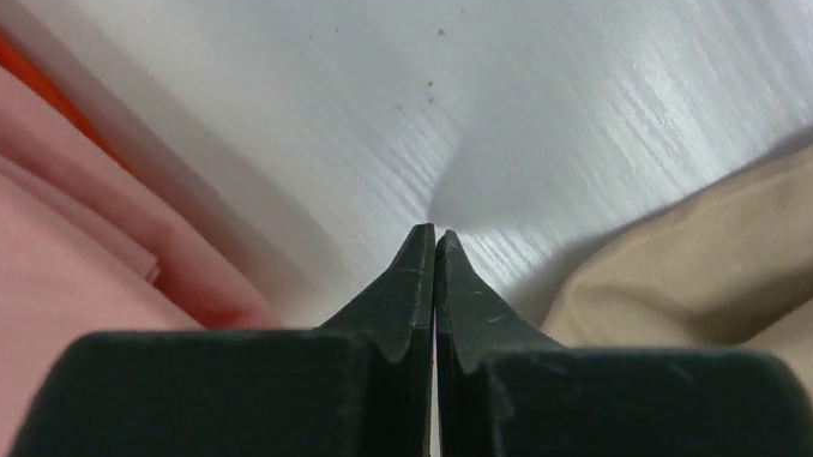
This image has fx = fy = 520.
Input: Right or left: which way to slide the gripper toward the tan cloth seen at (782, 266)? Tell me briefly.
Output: From what I can see, right.
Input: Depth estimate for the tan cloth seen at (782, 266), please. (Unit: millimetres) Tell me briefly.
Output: Depth: 138 mm.
